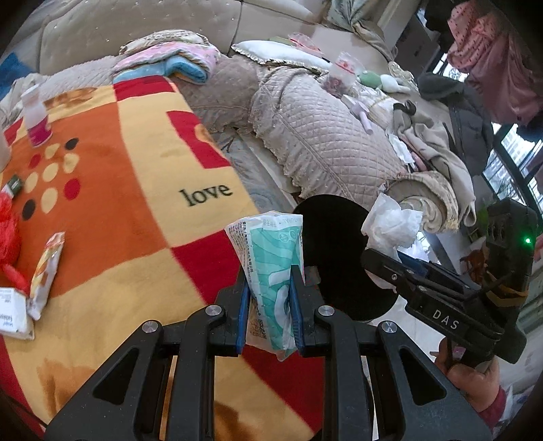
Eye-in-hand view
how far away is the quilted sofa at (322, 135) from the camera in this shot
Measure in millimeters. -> Roughly 761 mm from the viewpoint.
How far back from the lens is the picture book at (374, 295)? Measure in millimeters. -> This image doesn't seem to have a picture book in it.
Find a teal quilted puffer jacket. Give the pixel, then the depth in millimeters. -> I don't see any teal quilted puffer jacket in this image.
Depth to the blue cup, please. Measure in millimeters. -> I can't see the blue cup here.
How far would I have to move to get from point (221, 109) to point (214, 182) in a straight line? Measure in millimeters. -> Just about 936 mm.
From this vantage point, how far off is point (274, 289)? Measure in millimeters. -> I'd estimate 99 mm.
